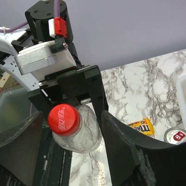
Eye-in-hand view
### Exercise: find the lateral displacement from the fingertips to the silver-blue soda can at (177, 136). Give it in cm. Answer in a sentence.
The lateral move that lines the hand up with the silver-blue soda can at (177, 136) is 22.7 cm right.

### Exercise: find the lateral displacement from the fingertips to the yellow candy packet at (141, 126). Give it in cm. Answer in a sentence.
The lateral move that lines the hand up with the yellow candy packet at (141, 126) is 21.5 cm right.

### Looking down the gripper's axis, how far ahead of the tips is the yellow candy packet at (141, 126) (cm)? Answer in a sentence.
Depth-wise, along the approach, the yellow candy packet at (141, 126) lies in front of the fingers by 15.5 cm.

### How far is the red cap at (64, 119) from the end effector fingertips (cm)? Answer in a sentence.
Distance from the claw tips to the red cap at (64, 119) is estimated at 1.3 cm.

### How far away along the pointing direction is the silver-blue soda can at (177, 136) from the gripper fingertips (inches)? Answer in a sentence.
In the pointing direction, the distance still to close between the jaws and the silver-blue soda can at (177, 136) is 2.4 in.

